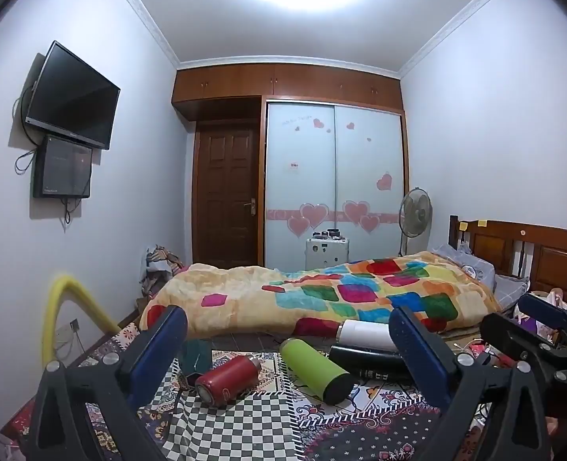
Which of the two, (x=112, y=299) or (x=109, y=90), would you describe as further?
(x=112, y=299)

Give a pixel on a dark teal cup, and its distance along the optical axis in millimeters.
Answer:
(196, 356), 388 millimeters

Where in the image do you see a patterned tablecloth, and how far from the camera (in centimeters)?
(229,438), 24.6 centimeters

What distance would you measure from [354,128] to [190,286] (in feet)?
7.21

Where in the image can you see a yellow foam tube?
(49, 312)

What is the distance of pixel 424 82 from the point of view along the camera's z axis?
1.76 meters

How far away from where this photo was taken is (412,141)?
2.21 meters

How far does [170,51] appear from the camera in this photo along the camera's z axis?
1.80 meters

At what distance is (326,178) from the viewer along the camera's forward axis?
235.0cm

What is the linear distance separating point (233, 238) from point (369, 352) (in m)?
2.69

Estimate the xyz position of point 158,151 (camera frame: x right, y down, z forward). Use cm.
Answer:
(-123.1, -78.0, 207.4)

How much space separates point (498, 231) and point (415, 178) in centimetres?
125.7

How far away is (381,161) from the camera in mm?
2334

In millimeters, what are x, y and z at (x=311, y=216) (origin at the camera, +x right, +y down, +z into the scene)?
(278, -138, 2374)

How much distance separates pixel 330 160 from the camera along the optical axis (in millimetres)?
2337

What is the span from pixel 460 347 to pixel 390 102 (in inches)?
100.06

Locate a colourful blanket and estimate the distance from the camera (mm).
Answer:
(328,295), 925 mm

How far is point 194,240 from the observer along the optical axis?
2.96 meters

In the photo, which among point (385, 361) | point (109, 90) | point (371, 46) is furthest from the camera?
point (371, 46)

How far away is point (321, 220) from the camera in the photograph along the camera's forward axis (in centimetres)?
237.4

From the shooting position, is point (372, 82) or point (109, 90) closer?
point (109, 90)
